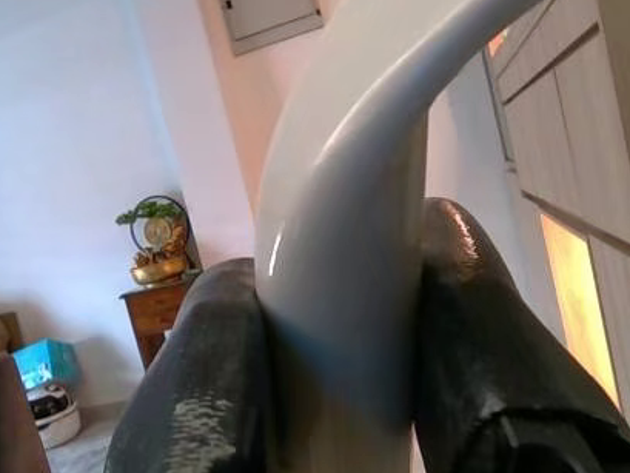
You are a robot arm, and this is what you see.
What's farther from the viewpoint: the spot at pixel (615,296) or the spot at pixel (392,407)? spot at pixel (615,296)
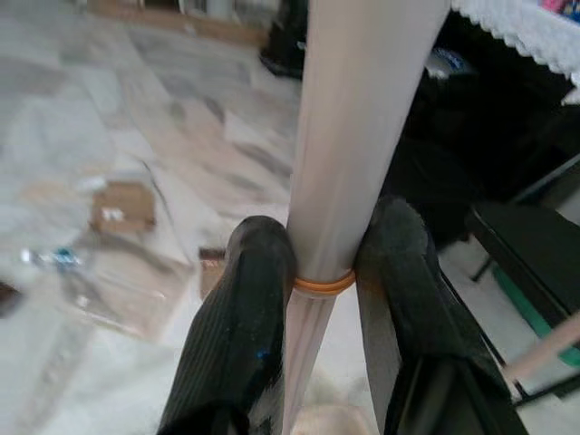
What's farther from the viewpoint: the spot at pixel (507,260) or the spot at pixel (96,178)? spot at pixel (96,178)
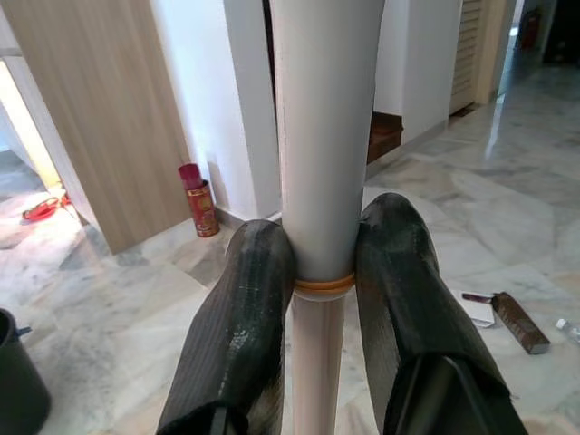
What's farther from the viewpoint: the spot at pixel (565,337) or the spot at pixel (339,133)? spot at pixel (565,337)
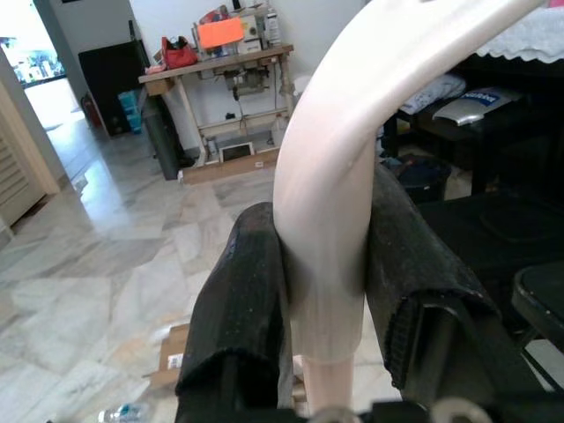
What's farther from the viewpoint: the spot at pixel (292,213) or the spot at pixel (52,371)? spot at pixel (52,371)
